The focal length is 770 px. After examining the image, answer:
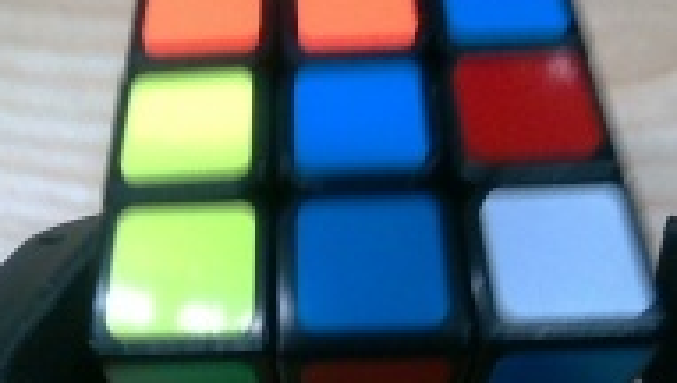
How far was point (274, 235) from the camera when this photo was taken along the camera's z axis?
69 millimetres

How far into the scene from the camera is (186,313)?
0.065 metres

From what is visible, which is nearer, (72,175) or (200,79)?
(200,79)

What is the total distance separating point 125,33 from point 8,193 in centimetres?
4.8

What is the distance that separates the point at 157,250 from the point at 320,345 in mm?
17

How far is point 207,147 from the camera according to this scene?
7.3 cm

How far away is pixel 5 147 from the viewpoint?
159 mm

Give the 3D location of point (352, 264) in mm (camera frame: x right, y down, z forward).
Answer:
(1, 6, 67)

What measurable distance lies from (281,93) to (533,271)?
0.030 meters

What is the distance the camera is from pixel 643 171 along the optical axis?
152 mm

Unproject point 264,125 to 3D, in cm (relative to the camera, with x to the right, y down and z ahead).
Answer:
(-0.7, -0.6, 7.4)

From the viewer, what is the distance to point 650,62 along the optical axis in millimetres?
168

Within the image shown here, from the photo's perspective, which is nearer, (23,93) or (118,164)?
(118,164)

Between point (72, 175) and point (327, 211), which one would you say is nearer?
point (327, 211)

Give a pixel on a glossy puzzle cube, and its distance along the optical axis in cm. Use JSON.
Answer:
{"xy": [366, 221], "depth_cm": 6.9}

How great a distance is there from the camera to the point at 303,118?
2.93 inches

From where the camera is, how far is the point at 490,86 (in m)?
0.076
